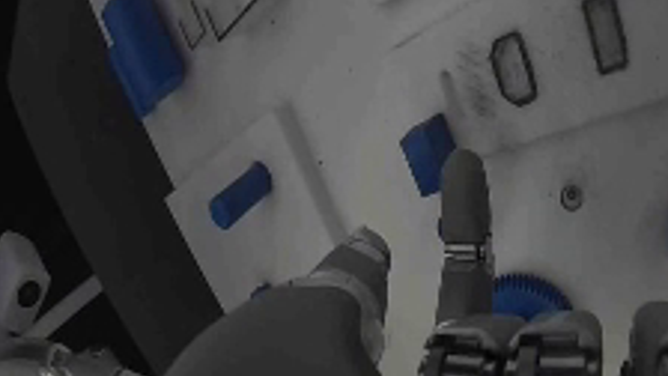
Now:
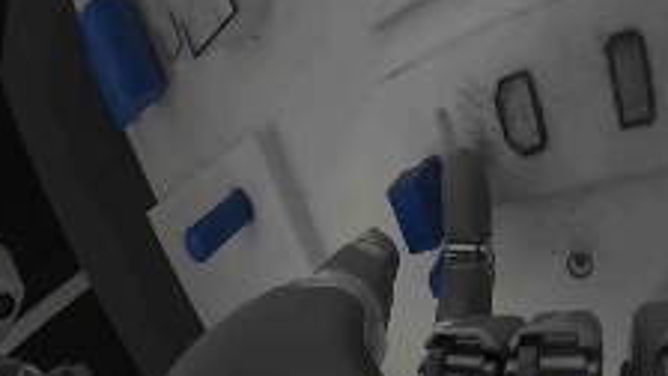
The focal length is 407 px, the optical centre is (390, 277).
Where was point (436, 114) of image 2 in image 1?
[440, 76]
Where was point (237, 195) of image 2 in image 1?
[256, 167]
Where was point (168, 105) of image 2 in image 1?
[187, 92]
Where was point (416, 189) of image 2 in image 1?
[425, 139]
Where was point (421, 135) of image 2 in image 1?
[428, 96]
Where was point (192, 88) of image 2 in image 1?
[212, 72]
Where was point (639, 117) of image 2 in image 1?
[614, 64]
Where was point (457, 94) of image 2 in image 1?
[458, 56]
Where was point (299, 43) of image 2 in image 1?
[315, 23]
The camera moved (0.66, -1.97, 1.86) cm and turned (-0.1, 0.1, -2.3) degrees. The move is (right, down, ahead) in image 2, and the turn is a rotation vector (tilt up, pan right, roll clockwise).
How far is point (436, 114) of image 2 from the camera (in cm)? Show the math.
In image 1: (440, 76)
Lens distortion: too large to triangulate
Depth by eye ≈ 14.4 cm
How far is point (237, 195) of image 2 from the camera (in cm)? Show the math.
In image 1: (256, 167)
Lens distortion: too large to triangulate
Depth by eye ≈ 20.5 cm
